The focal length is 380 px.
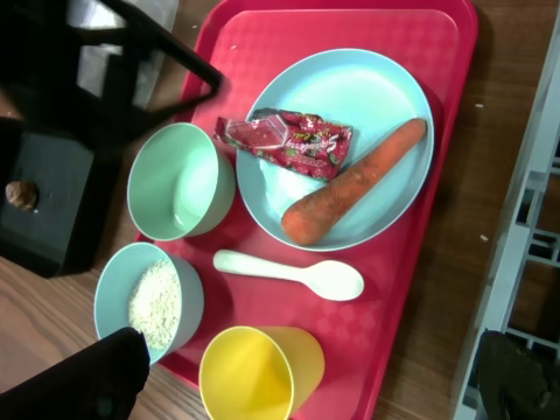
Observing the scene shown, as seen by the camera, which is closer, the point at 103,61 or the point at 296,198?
the point at 103,61

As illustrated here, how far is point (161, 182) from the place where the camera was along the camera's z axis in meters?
0.43

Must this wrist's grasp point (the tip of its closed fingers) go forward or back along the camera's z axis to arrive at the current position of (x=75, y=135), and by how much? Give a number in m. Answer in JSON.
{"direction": "forward", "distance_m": 0.091}

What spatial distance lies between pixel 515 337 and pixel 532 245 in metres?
0.07

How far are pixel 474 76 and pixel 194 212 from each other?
11.83 inches

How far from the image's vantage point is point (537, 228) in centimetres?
25.9

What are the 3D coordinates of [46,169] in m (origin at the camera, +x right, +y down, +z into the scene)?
(-0.335, -0.058, 0.567)

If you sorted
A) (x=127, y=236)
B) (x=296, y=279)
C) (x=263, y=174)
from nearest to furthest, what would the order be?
(x=296, y=279) < (x=263, y=174) < (x=127, y=236)

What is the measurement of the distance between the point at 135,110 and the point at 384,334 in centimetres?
23.6

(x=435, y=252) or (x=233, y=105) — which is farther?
(x=233, y=105)

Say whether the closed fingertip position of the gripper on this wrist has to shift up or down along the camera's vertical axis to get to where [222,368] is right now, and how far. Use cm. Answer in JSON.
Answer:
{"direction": "down", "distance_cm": 8.5}

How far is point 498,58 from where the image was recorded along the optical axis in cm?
29.3

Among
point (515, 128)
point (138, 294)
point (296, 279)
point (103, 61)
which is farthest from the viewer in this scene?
point (138, 294)

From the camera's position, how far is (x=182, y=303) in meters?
0.35

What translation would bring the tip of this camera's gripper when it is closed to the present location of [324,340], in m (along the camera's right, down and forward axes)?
(0.032, 0.077, 0.229)

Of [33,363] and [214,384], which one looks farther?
[33,363]

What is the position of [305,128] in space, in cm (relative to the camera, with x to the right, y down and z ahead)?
(2.4, -7.5, 35.0)

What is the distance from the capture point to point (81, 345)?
47.5 centimetres

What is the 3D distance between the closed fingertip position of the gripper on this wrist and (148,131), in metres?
0.15

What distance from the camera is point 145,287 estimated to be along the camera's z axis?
0.41m

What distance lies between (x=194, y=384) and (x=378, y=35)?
0.37 metres

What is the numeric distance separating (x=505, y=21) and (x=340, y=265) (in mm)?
244

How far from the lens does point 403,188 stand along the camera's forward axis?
0.993ft

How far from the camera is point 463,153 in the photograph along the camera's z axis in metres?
0.29

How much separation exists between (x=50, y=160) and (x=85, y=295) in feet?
0.70

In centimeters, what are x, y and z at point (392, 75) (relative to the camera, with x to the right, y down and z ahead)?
(9.8, -11.7, 32.0)

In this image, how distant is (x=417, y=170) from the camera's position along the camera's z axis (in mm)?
297
